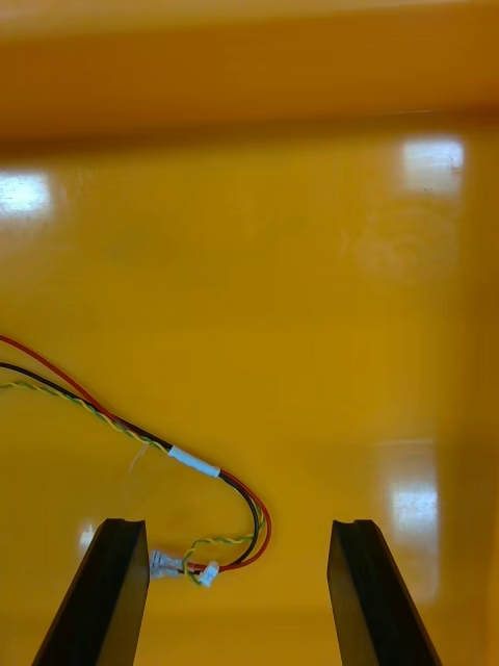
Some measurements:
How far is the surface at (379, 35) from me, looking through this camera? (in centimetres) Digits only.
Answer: 10.1
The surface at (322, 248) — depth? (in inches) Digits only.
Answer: 6.4
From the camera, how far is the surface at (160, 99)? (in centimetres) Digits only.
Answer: 13.2
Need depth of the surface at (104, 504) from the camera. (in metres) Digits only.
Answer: 0.193
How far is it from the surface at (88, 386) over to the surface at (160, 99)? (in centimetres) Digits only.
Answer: 11.7
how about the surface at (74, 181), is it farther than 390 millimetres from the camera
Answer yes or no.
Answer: No.
